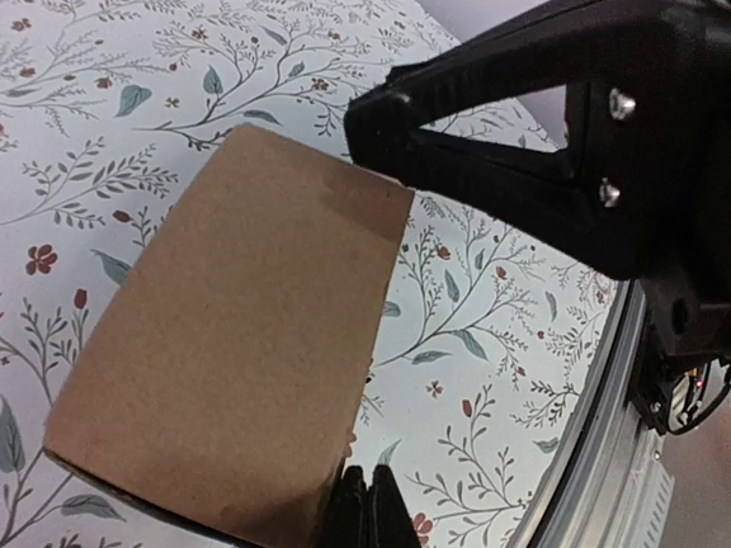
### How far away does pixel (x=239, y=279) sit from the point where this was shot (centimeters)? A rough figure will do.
Estimated at 10 cm.

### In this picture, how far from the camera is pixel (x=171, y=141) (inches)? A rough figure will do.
It's 9 in away.

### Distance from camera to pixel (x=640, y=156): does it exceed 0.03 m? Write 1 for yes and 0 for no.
1

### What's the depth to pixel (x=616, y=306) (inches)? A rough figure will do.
The camera is 16 in from pixel (x=616, y=306).

